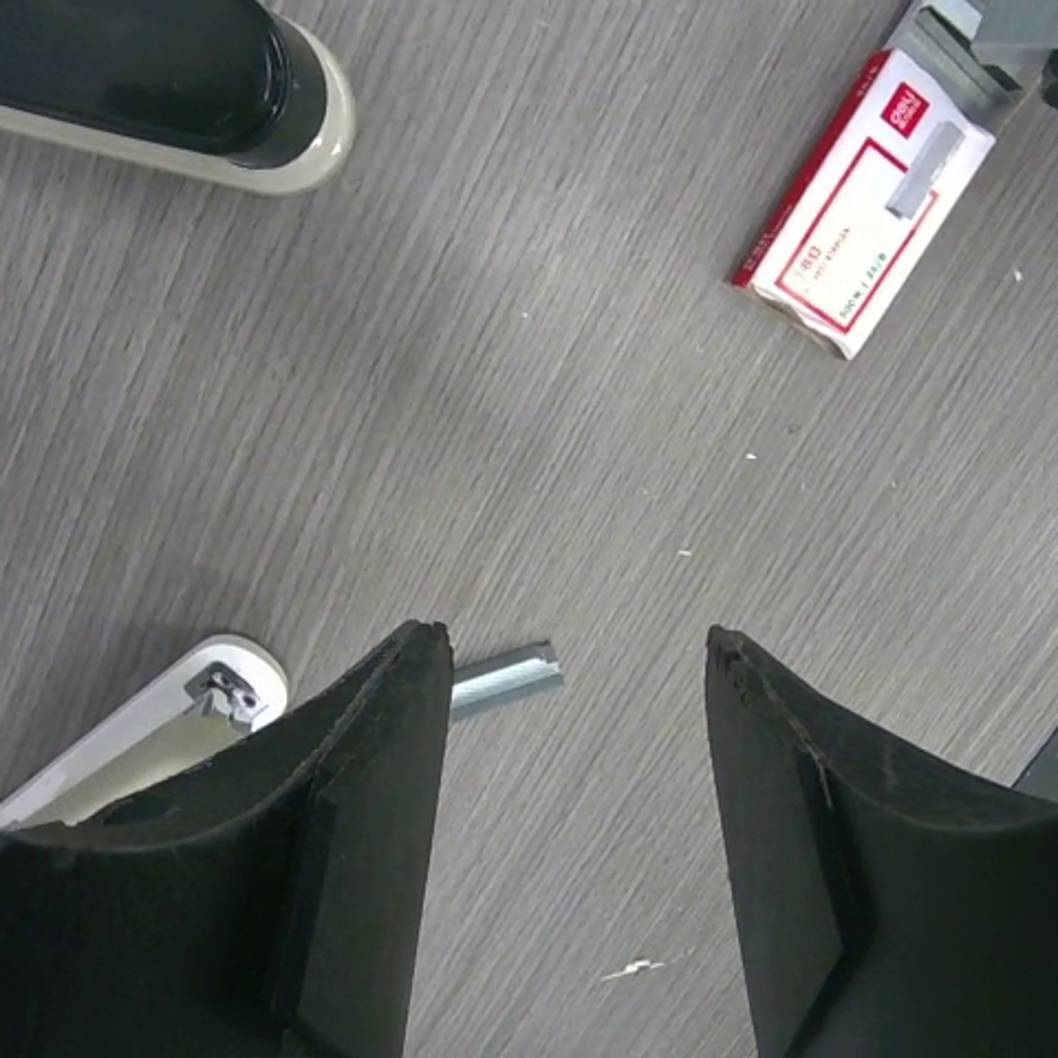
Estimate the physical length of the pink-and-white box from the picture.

2.6 inches

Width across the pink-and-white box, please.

1.5 inches

